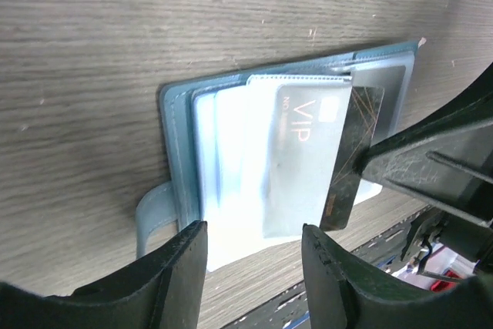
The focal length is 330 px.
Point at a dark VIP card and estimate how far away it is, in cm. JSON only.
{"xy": [366, 96], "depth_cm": 17.2}
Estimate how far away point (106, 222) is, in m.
0.13
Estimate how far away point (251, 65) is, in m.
0.14
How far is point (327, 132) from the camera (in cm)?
16.5
